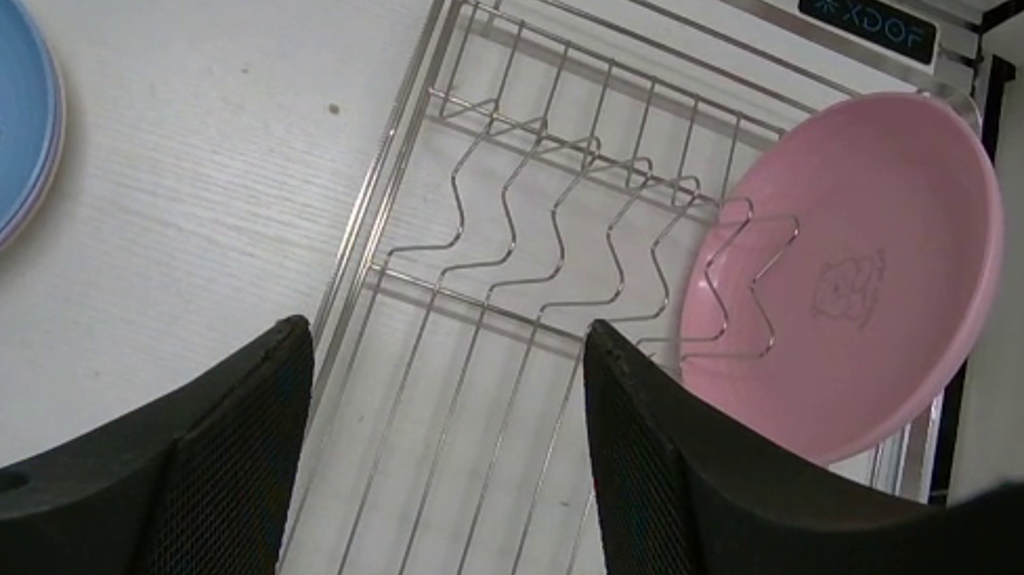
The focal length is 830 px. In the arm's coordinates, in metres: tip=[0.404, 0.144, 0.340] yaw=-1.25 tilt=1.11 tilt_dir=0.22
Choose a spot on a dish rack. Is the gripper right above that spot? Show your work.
Dish rack: pixel (502, 424)
Going straight down, the gripper lands at: (354, 392)
Error right in the picture ≈ 0.084 m
Error up in the picture ≈ -0.017 m
Picture right, in the arm's axes = (cos(yaw), sin(yaw)) = (cos(-1.25), sin(-1.25)) = (0.315, -0.949)
Picture up, in the arm's axes = (-sin(yaw), cos(yaw)) = (0.949, 0.315)
Move = error right × picture right + error up × picture up = 0.084 × (0.315, -0.949) + (-0.017) × (0.949, 0.315) = (0.010, -0.085) m
New position = tip + move = (0.404, 0.144) + (0.010, -0.085) = (0.414, 0.059) m
Distance to move = √(0.010² + (-0.085)²) = 0.086 m
Lined up (within 0.02 m)? 0.086 ≥ 0.02, so no
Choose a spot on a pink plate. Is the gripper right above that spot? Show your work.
Pink plate: pixel (848, 278)
Going straight down, the gripper lands at: (354, 392)
Error right in the picture ≈ 0.238 m
Error up in the picture ≈ 0.056 m
Picture right, in the arm's axes = (cos(yaw), sin(yaw)) = (cos(-1.25), sin(-1.25)) = (0.315, -0.949)
Picture up, in the arm's axes = (-sin(yaw), cos(yaw)) = (0.949, 0.315)
Move = error right × picture right + error up × picture up = 0.238 × (0.315, -0.949) + 0.056 × (0.949, 0.315) = (0.128, -0.208) m
New position = tip + move = (0.404, 0.144) + (0.128, -0.208) = (0.532, -0.064) m
Distance to move = √(0.128² + (-0.208)²) = 0.244 m
Lined up (within 0.02 m)? 0.244 ≥ 0.02, so no
